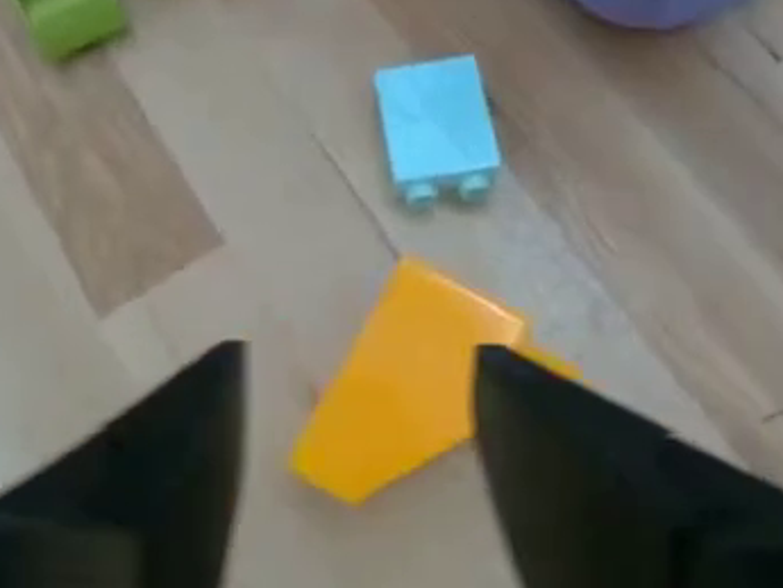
The lateral correction needed for the light-blue block near (436, 123) is to the right.
The lateral correction needed for the orange block near (411, 400) is to the right.
The axial distance from the jaws to the orange block near (411, 400) is 6.1 centimetres.
In the gripper's frame, the light-blue block near (436, 123) sits relative to its pointing line, up or down, at 1.2 centimetres up.
In the end effector's frame, the orange block near (411, 400)'s up/down displacement from the approach line is 4.3 centimetres down.
